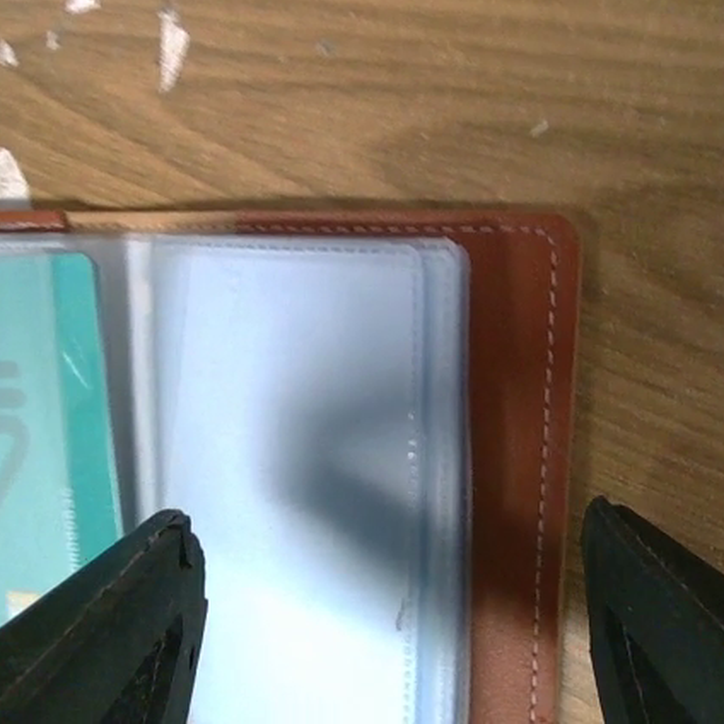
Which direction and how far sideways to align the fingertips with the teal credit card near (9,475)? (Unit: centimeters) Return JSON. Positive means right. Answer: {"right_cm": -8.0}
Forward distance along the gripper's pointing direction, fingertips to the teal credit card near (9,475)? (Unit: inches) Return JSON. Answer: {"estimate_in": 1.5}
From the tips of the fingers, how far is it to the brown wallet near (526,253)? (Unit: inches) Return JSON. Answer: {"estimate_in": 1.9}
